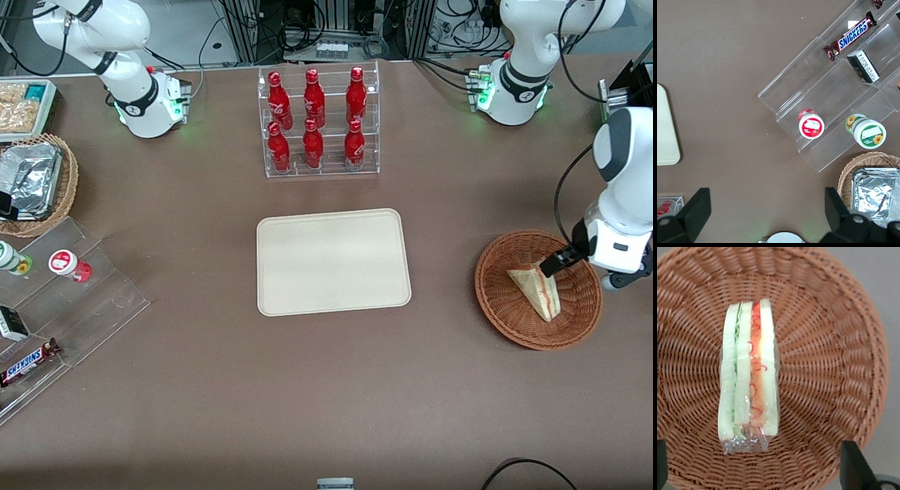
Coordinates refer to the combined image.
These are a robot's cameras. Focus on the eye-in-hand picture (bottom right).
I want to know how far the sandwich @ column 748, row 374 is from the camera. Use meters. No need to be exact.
That's 0.25 m.
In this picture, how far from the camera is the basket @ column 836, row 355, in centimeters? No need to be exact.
That's 35 cm.
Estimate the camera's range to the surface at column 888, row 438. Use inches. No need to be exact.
Its depth is about 15 in.
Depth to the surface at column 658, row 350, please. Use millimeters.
It's 340 mm away.
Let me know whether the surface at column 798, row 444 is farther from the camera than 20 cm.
yes
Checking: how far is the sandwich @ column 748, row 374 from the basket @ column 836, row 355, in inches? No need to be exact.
I'd say 5 in.
